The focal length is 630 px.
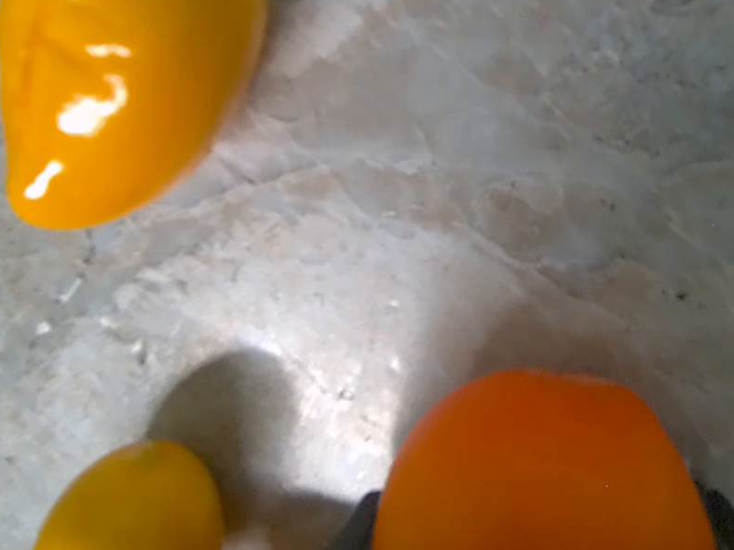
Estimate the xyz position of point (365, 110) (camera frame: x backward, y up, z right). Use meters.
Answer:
(-0.087, 0.021, 0.000)

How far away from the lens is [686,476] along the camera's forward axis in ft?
0.251

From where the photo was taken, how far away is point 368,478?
0.109 metres

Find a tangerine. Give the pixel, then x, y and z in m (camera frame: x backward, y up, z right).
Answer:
(543, 516), at (-0.071, -0.025, 0.020)

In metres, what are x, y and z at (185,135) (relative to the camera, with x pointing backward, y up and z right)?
(-0.078, 0.015, -0.020)

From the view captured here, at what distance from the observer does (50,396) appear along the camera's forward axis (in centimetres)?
12.1

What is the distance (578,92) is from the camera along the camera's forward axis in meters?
0.077

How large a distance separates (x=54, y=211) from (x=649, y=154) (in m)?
0.072

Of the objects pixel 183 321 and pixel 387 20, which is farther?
pixel 183 321

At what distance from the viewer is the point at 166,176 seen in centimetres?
8.2

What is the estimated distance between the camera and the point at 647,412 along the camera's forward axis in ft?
0.269

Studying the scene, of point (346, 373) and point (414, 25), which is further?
point (346, 373)

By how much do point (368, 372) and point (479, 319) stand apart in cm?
1.9

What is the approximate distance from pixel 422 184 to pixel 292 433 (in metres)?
0.044

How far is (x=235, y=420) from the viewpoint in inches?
4.40

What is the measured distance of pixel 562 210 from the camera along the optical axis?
83 mm

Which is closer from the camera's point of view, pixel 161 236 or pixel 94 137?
pixel 94 137

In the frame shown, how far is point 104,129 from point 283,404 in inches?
1.95
